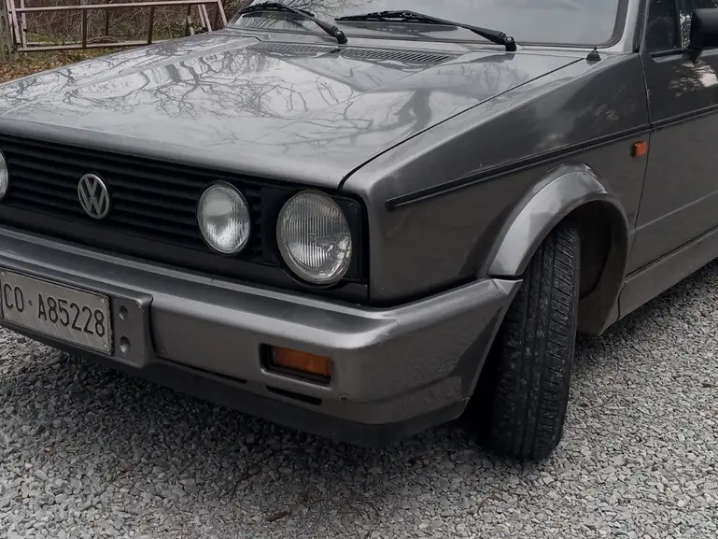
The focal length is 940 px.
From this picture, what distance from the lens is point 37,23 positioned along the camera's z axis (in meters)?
13.9

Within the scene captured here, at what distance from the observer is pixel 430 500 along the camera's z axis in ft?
8.05

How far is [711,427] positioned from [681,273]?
26.3 inches

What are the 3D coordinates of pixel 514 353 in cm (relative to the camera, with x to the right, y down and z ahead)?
(39, 21, 239)

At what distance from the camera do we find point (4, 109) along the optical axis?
8.66ft

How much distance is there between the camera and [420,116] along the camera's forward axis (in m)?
2.20

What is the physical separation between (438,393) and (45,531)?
39.6 inches

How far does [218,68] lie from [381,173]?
1.02 m

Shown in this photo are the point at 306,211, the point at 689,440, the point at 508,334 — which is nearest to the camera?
the point at 306,211

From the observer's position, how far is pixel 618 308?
9.62 feet

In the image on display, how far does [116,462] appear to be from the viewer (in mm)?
2566

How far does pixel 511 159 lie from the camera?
225 centimetres

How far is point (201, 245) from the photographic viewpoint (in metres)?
2.18

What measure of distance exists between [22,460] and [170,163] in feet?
3.28

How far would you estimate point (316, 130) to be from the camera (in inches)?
85.4

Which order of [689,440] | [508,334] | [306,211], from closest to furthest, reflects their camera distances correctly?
[306,211]
[508,334]
[689,440]

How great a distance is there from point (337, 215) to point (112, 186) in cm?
66

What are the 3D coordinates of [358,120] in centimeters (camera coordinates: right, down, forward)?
(0, -35, 220)

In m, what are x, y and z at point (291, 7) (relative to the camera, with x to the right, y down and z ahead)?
(-0.24, -0.94, 3.35)

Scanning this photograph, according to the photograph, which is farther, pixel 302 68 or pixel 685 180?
pixel 685 180

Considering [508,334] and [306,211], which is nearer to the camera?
[306,211]

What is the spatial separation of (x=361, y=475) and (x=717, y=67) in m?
1.90
